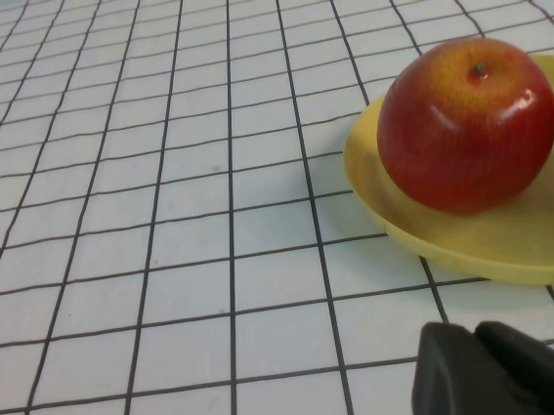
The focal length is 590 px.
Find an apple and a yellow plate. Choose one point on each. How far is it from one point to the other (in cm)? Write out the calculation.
Apple: at (466, 119), depth ~ 26.0 cm
Yellow plate: at (505, 243), depth ~ 29.0 cm
Offset across the image ~ 6.2 cm
Depth offset = 29.0 - 26.0 = 3.0 cm
Distance = sqrt(offset across the image**2 + depth offset**2) = sqrt(6.2**2 + 3.0**2) = 6.9 cm
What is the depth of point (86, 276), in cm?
33.5
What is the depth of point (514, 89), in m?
0.257
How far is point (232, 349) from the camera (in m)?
0.278
